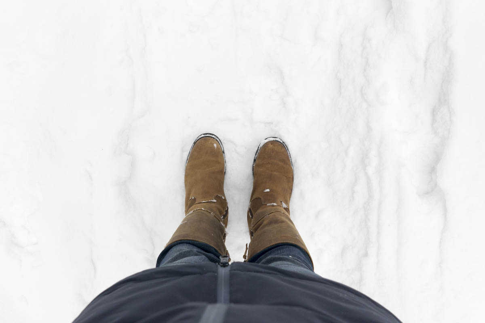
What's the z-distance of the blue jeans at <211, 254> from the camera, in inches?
roughly 30.3 inches
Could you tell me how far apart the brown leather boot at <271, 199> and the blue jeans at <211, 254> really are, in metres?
roughly 0.239 metres
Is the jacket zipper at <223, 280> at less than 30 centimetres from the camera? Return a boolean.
false
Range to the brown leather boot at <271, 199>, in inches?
roughly 37.1 inches
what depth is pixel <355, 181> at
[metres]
roughly 0.925 metres
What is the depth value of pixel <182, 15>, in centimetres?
roughly 96.4 centimetres
